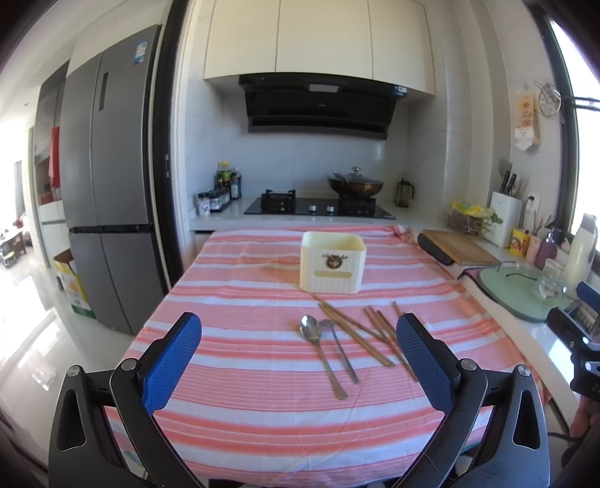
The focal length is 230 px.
| closer one (pixel <236, 388>, pixel <425, 252>) | Pixel <236, 388>. |
| measured depth of pixel <168, 240> | 953 millimeters. |
| straight-line distance pixel <118, 212> to pixel <239, 133> | 909 millimeters. |
| pixel <239, 133> depth from viewpoint | 1367 millimeters. |
